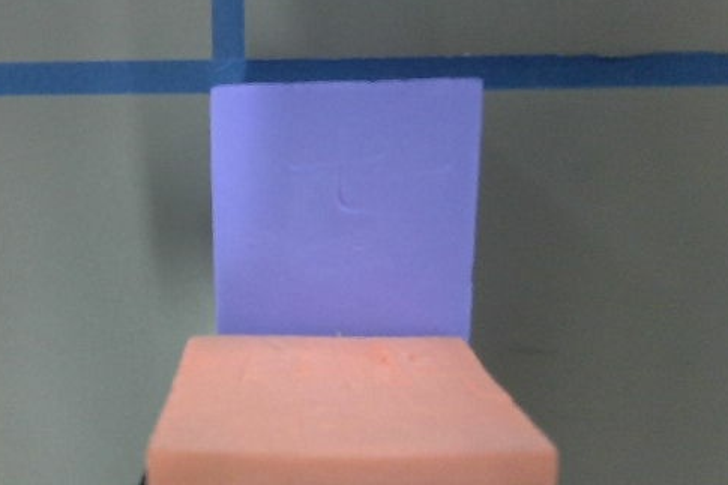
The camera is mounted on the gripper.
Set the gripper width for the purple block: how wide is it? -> 5.6cm
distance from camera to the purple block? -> 14.8cm
